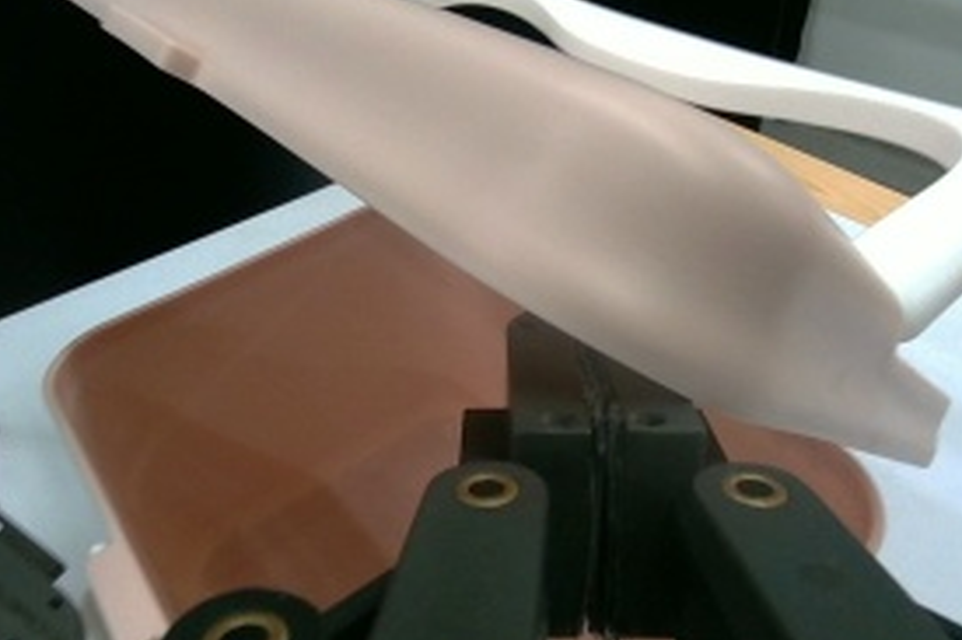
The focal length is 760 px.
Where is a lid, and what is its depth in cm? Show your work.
Location: (522, 187)
Endpoints: (453, 260), (568, 56)
Size in the image = sqrt((568 - 453)^2 + (260 - 56)^2) = 234 px
Actual size: about 2.6 cm
Distance = focal length * actual size / size in the image = 760 * 2.6 / 234 = 8.4 cm
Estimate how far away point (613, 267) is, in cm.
7.6
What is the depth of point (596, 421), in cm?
8.2
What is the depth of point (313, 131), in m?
0.110
